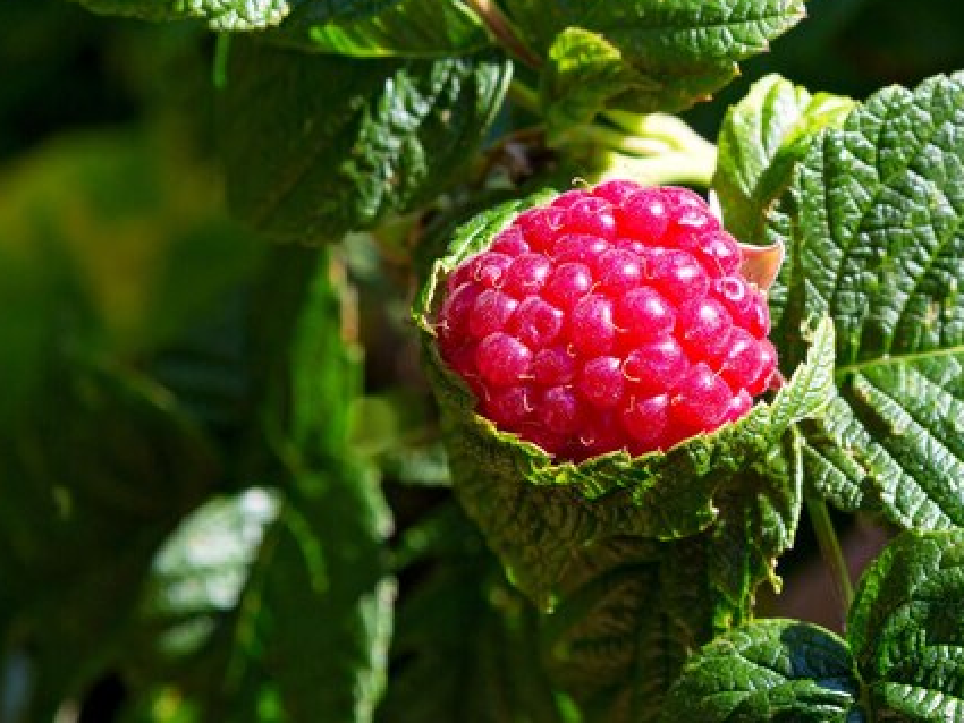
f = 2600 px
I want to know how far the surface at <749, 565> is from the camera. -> 15.8 centimetres.
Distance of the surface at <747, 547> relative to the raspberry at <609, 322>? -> 1.8 centimetres.
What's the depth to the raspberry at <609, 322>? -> 15.2 centimetres.
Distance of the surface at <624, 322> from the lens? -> 15.2 centimetres.
